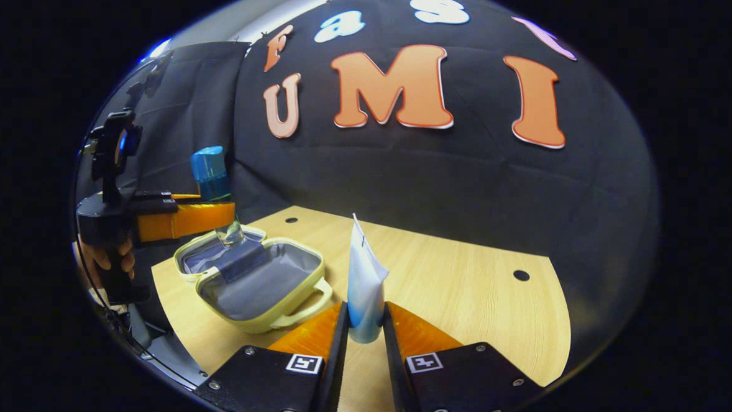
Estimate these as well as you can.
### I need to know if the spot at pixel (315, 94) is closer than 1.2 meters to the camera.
Yes

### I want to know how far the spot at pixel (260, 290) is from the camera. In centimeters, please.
About 37.2 centimeters

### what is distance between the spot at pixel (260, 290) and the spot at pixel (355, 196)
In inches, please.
About 18.6 inches

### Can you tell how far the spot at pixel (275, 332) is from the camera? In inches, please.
About 10.7 inches

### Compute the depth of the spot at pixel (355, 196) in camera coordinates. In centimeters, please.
About 71.3 centimeters

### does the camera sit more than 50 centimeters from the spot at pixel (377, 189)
Yes

